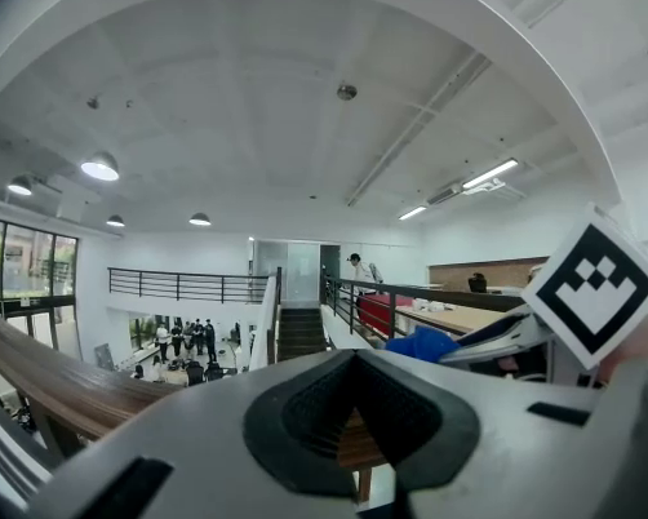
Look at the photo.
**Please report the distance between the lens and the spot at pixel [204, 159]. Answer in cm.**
It's roughly 375.7 centimeters from the lens.

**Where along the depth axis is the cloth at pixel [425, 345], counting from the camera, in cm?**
That's 18.4 centimeters.

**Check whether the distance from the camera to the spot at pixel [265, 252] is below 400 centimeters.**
No

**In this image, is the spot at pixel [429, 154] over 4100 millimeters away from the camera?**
No

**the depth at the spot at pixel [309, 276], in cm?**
Roughly 744.9 centimeters.

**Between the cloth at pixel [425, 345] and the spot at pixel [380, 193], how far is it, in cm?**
Close to 527.9 centimeters.

